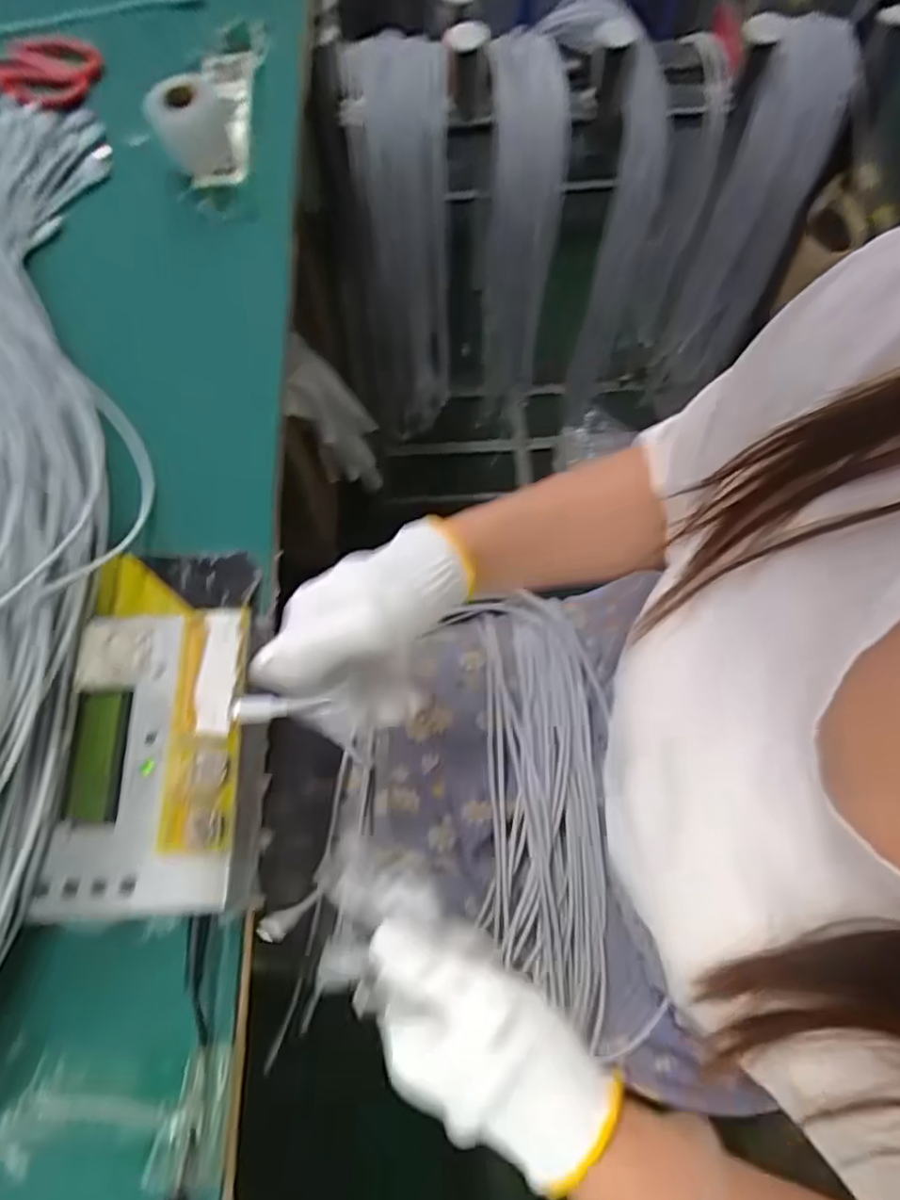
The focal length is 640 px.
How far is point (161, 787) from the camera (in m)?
0.30
